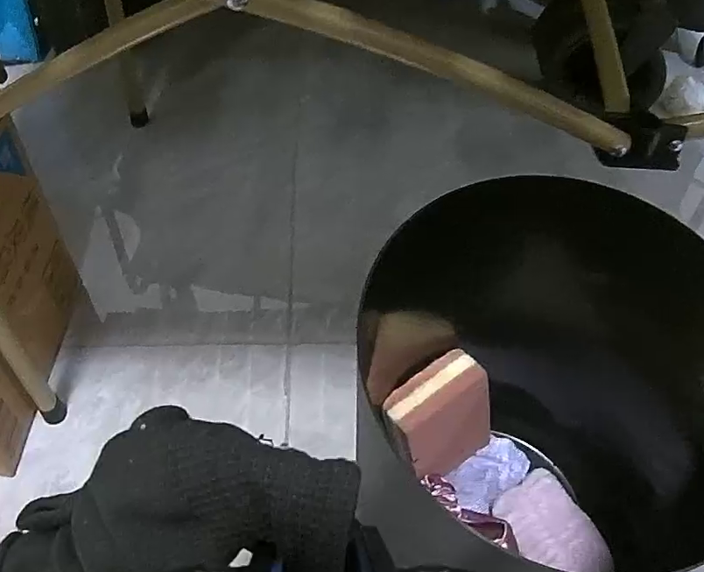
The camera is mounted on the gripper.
Input: How far off is the point at 484,229 from whoever took this picture? Tell me briefly.
Output: The camera is 0.369 metres from the point at 484,229.
Input: How much distance separates the camera from the point at 19,165? Tell me briefly.
Output: I'd say 0.492 metres.
Input: What's the range from the camera to the point at 59,42? Tell me briefly.
Output: It's roughly 0.877 metres from the lens.
Input: How far does the camera sit from the point at 311,233? Tell me briefly.
Output: 0.694 metres from the camera.
